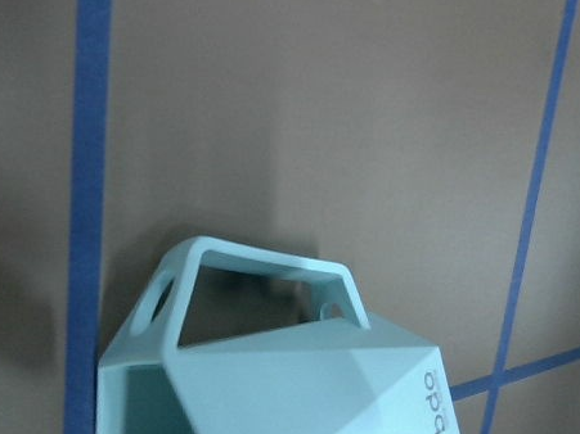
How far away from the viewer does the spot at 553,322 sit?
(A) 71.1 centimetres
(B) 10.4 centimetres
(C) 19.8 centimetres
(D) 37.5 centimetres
D
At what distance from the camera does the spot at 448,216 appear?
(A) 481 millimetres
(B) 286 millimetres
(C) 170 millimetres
B
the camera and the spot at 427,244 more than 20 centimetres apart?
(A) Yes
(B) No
A
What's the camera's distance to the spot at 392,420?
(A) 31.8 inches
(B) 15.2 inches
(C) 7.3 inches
C
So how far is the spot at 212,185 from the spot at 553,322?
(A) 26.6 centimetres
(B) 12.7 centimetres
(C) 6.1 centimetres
A
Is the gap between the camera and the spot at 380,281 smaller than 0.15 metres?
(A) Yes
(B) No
B
